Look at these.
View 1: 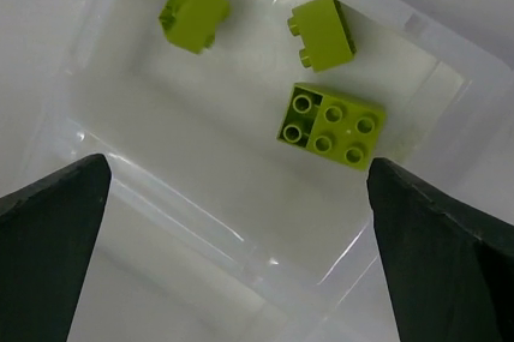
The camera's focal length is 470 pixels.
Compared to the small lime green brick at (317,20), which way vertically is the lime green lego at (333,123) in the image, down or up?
down

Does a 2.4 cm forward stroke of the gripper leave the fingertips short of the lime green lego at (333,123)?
yes

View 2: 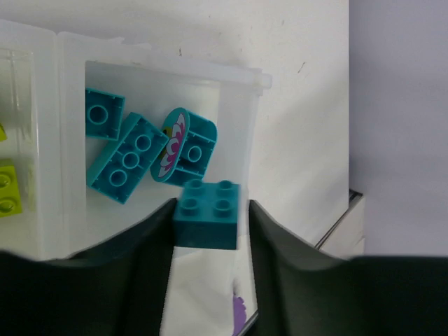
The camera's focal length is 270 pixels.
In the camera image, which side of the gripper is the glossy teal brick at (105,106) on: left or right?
left

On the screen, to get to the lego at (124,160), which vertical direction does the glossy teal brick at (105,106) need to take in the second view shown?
down

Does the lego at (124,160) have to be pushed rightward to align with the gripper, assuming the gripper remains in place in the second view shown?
yes

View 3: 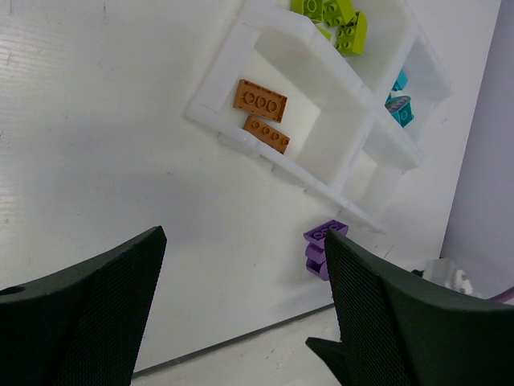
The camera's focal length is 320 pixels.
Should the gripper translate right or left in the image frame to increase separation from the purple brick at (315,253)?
left

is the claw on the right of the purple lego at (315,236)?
no

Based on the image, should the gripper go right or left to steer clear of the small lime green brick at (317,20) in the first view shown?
left

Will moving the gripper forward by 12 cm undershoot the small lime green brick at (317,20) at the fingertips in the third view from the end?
no

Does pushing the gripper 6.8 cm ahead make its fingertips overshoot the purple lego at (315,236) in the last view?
no

